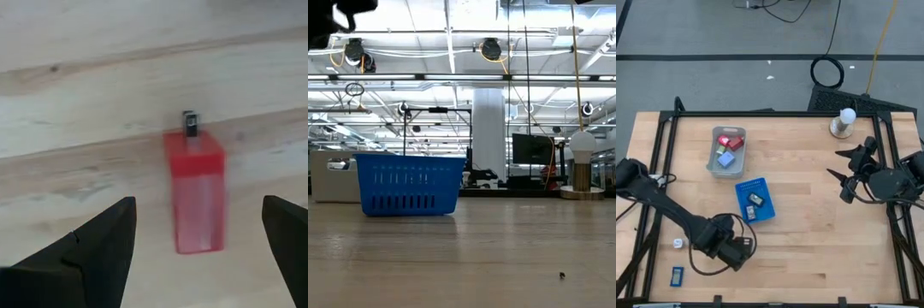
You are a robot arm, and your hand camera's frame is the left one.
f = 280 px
the red translucent stick at (195, 192) fingertip range: 25 millimetres
